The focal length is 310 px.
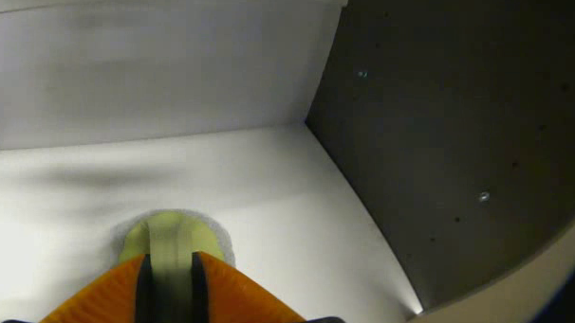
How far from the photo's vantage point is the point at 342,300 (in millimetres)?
244

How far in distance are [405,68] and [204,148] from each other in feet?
0.715

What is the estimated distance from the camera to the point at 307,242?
27.6 centimetres

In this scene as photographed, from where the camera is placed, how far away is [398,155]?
26.8 cm

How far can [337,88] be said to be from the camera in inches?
12.78

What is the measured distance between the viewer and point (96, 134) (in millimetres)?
253

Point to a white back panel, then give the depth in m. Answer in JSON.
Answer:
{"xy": [143, 71], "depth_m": 0.223}

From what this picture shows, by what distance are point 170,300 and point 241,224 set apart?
0.152 metres

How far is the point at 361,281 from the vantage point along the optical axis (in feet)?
0.860

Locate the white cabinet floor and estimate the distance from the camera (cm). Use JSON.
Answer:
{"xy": [57, 214], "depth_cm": 20.0}

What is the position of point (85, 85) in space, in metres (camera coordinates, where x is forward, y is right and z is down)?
(0.204, -0.166, -0.071)

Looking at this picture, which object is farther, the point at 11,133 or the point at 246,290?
the point at 11,133

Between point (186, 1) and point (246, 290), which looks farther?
point (186, 1)

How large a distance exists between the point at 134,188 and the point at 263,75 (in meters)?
0.177

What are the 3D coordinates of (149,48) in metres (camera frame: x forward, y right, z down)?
(0.208, -0.106, -0.103)

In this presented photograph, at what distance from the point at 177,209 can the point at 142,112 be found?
0.111 m

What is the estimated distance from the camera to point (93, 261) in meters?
0.190

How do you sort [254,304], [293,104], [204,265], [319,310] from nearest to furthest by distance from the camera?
1. [254,304]
2. [204,265]
3. [319,310]
4. [293,104]

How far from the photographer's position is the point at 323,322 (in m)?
0.084
